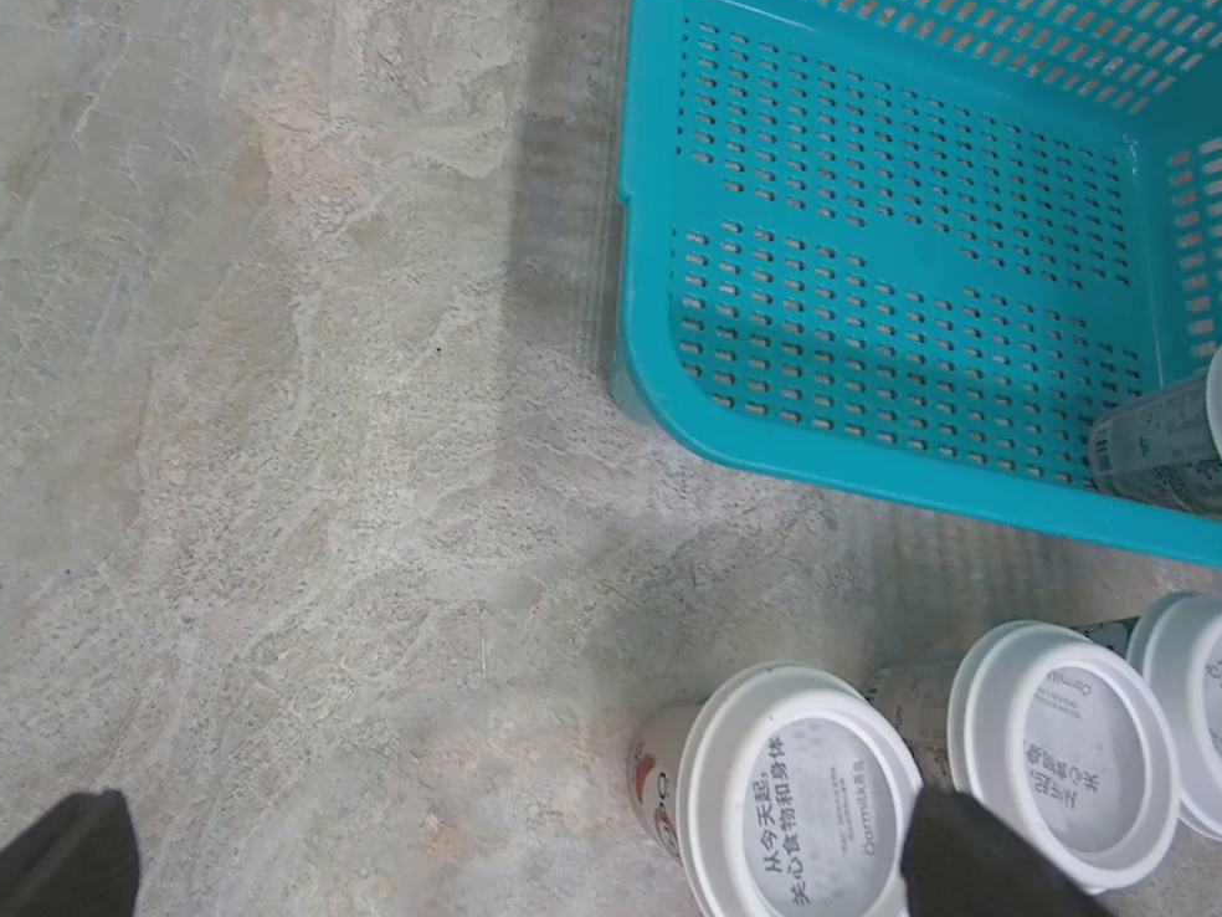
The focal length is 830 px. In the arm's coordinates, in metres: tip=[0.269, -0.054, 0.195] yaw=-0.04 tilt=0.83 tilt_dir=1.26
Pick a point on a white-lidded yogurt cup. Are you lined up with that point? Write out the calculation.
White-lidded yogurt cup: at (775, 779)
Spot straight below the gripper: (360, 704)
Gap right in the image ≈ 0.106 m
Gap up in the image ≈ -0.016 m
Image right, in the arm's axes = (cos(yaw), sin(yaw)) = (cos(-0.04), sin(-0.04)) = (0.999, -0.040)
Image up, in the arm's axes = (-sin(yaw), cos(yaw)) = (0.040, 0.999)
Move = gap right * image right + gap up * image up = 0.106 * (0.999, -0.040) + (-0.016) * (0.040, 0.999) = (0.105, -0.020) m
Target = tip + move = (0.269, -0.054) + (0.105, -0.020) = (0.374, -0.074) m
Length of the move = sqrt(0.105^2 + (-0.020)^2) = 0.107 m
Lined up (within 0.02 m)? 0.107 >= 0.02, so no
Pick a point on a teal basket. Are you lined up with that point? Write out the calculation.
Teal basket: at (1023, 80)
Spot straight below the gripper: (360, 704)
Gap right in the image ≈ 0.299 m
Gap up in the image ≈ 0.257 m
Image right, in the arm's axes = (cos(yaw), sin(yaw)) = (cos(-0.04), sin(-0.04)) = (0.999, -0.040)
Image up, in the arm's axes = (-sin(yaw), cos(yaw)) = (0.040, 0.999)
Move = gap right * image right + gap up * image up = 0.299 * (0.999, -0.040) + 0.257 * (0.040, 0.999) = (0.309, 0.245) m
Target = tip + move = (0.269, -0.054) + (0.309, 0.245) = (0.578, 0.191) m
Length of the move = sqrt(0.309^2 + 0.245^2) = 0.394 m
Lined up (within 0.02 m)? 0.394 >= 0.02, so no
